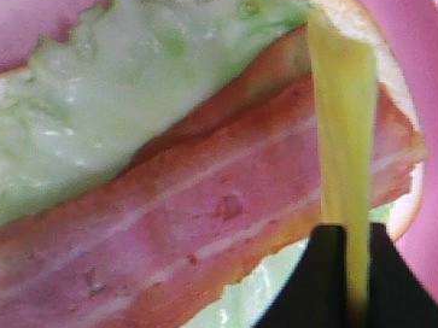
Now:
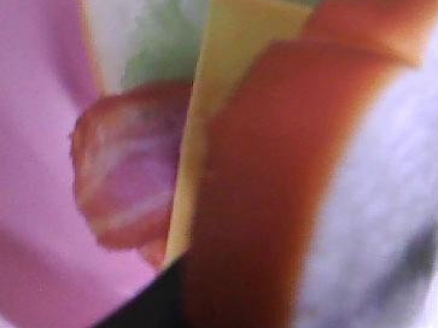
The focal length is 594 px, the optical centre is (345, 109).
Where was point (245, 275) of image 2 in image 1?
moved
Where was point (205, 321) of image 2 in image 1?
on the gripper
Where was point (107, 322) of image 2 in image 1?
on the gripper
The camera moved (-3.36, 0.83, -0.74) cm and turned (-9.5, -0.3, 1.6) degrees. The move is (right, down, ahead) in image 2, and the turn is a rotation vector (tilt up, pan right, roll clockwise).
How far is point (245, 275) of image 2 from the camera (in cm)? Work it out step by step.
In image 1: it moved, so can't triangulate
Depth ≈ 7.7 cm
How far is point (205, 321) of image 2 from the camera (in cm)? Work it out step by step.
In image 1: it moves with the camera, so can't triangulate
Depth ≈ 8.2 cm
